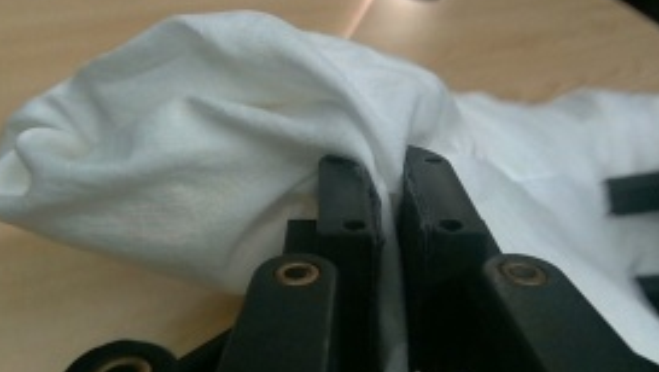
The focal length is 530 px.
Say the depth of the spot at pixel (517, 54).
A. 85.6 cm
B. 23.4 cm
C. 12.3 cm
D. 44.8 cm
D. 44.8 cm
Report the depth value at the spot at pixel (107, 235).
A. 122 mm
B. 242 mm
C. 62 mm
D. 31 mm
A. 122 mm
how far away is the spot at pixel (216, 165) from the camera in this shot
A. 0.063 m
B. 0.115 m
B. 0.115 m
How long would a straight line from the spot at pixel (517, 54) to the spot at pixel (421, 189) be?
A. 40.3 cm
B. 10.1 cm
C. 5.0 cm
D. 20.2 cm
A. 40.3 cm
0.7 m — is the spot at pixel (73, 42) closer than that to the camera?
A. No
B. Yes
B. Yes
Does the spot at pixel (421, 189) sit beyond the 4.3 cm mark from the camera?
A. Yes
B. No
A. Yes
